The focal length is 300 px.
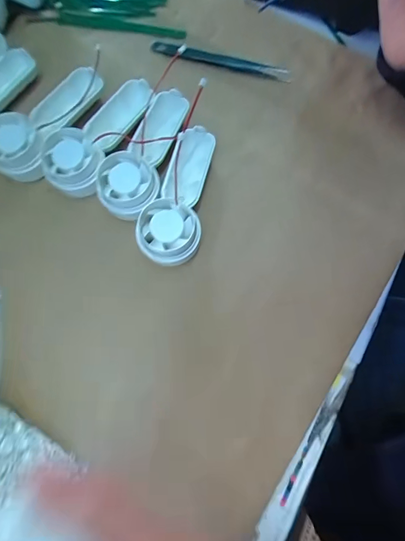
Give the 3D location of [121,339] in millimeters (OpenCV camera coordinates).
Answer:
(-63, 54, 238)

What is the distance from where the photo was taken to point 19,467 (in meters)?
0.188

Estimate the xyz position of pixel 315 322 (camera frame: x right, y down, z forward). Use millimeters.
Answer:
(83, 38, 225)

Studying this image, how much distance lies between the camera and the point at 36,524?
0.103 metres

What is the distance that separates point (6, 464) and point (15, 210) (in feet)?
0.611

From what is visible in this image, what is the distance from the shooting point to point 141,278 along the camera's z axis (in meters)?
0.242

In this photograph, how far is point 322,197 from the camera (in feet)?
0.809

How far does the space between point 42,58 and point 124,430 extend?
1.198 ft

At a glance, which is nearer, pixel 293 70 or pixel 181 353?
pixel 181 353

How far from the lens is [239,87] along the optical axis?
27.0cm

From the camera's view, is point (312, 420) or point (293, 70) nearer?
point (312, 420)

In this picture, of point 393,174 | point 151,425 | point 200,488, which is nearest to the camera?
point 200,488

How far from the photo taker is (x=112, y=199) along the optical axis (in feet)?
0.751

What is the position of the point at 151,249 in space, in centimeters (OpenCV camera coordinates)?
(-3.7, -1.5, 22.0)

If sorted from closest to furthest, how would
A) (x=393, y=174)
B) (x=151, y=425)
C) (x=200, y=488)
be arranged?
1. (x=200, y=488)
2. (x=151, y=425)
3. (x=393, y=174)

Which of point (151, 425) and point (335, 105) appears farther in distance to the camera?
point (335, 105)

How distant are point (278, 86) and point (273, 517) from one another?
0.333 metres

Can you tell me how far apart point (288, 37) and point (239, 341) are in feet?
1.277

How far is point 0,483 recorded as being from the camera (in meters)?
0.177

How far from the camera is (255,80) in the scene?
27.0cm

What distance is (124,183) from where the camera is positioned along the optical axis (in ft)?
0.742

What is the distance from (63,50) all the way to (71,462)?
367 millimetres
